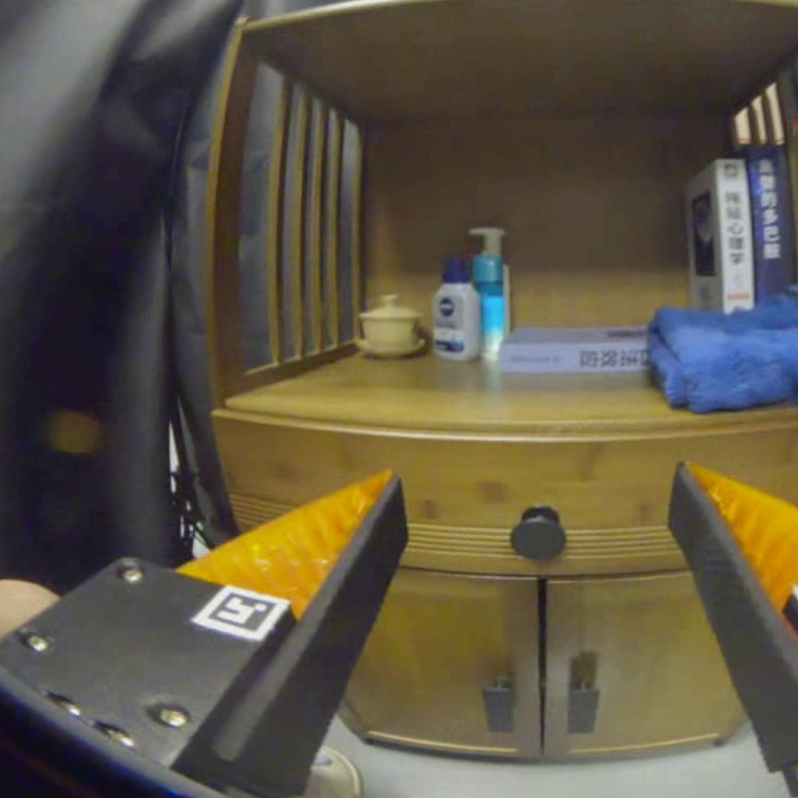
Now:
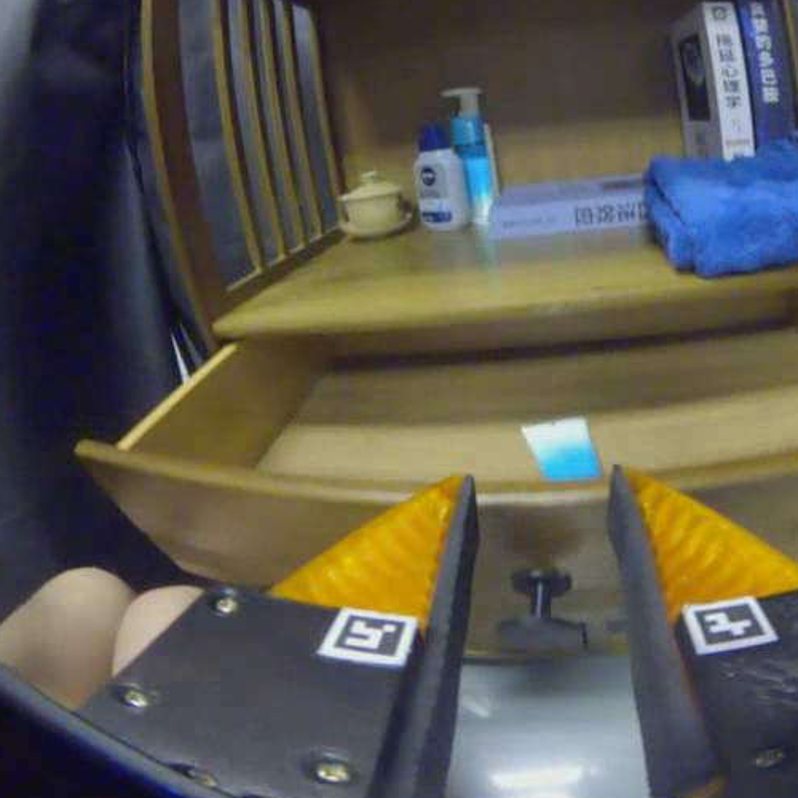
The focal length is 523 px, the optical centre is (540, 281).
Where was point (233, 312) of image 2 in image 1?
[245, 394]
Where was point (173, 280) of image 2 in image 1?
[183, 355]
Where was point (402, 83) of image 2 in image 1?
[433, 215]
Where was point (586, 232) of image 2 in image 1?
[590, 373]
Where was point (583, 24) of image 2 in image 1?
[607, 178]
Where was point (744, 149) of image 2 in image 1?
[743, 302]
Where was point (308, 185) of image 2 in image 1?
[333, 297]
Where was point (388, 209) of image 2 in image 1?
[403, 333]
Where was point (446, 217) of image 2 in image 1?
[457, 348]
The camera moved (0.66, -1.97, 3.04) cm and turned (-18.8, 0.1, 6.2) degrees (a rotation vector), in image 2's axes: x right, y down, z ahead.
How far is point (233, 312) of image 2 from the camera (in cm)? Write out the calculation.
In image 1: (245, 394)
Lens distortion: too large to triangulate
Depth ≈ 39.3 cm
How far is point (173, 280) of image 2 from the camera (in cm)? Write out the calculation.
In image 1: (183, 355)
Lens distortion: too large to triangulate
Depth ≈ 69.0 cm
